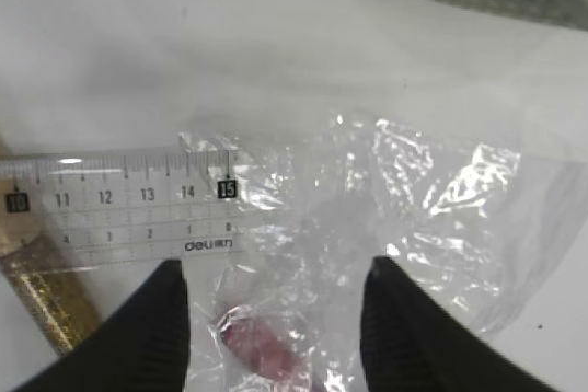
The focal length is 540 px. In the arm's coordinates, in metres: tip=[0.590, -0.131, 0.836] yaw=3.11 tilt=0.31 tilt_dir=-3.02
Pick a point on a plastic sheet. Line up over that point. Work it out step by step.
Plastic sheet: pixel (408, 214)
Spot straight below the gripper: (245, 226)
Offset right in the image ≈ 0.065 m
Offset up in the image ≈ -0.017 m (measured in the arm's xy plane; from this camera angle, the point appears above the landing spot)
Image right, in the arm's axes = (cos(yaw), sin(yaw)) = (cos(3.11), sin(3.11)) = (-1.000, 0.032)
Image up, in the arm's axes = (-sin(yaw), cos(yaw)) = (-0.032, -1.000)
Move = offset right × image right + offset up × image up = 0.065 × (-1.000, 0.032) + (-0.017) × (-0.032, -1.000) = (-0.064, 0.019) m
Goal = tip + move = (0.590, -0.131) + (-0.064, 0.019) = (0.526, -0.112) m
Distance to move = √((-0.064)² + 0.019²) = 0.067 m
Already lined up (within 0.02 m)? 0.067 ≥ 0.02, so no
